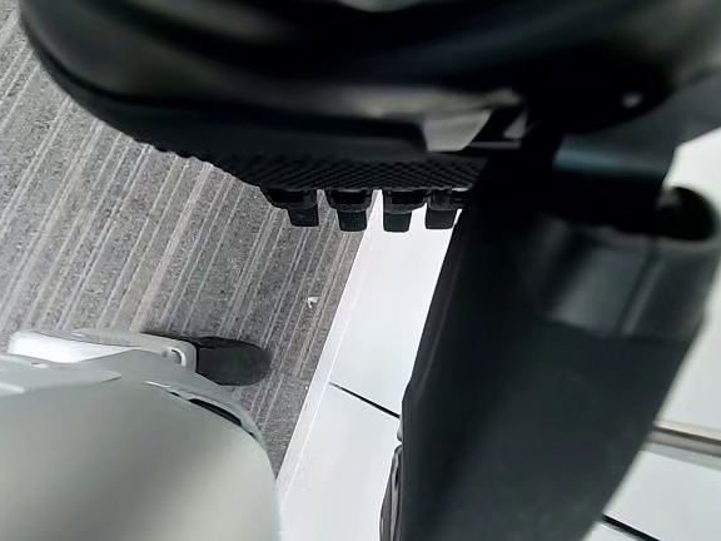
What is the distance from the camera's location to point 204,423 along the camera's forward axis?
5.21 inches

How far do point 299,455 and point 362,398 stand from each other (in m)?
0.20

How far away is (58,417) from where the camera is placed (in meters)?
0.10

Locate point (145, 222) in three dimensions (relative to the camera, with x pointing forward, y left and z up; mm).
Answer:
(578, 323, 72)

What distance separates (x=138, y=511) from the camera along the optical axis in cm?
9.8

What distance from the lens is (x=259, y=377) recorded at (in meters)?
0.60

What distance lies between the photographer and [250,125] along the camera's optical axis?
2.19 inches

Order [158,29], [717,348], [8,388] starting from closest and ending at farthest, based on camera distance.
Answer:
[158,29] < [8,388] < [717,348]

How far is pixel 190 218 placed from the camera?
1.963ft

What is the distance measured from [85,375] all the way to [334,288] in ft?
1.72

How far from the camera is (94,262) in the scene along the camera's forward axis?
21.68 inches

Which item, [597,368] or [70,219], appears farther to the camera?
[70,219]

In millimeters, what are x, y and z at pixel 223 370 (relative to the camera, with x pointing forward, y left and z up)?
(561, 206, -149)

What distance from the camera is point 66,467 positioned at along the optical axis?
0.10 meters

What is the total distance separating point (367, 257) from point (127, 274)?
359 mm

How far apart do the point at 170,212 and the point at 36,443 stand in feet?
1.81

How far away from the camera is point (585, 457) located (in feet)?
0.18

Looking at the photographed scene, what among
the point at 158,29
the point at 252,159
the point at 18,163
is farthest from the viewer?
the point at 18,163

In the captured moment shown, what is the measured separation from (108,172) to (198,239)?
155mm

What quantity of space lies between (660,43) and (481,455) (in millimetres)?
60

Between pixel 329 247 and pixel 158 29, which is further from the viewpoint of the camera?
pixel 329 247

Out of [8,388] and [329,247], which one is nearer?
[8,388]

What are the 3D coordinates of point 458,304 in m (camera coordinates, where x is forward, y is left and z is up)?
(0.057, -0.015, -0.005)
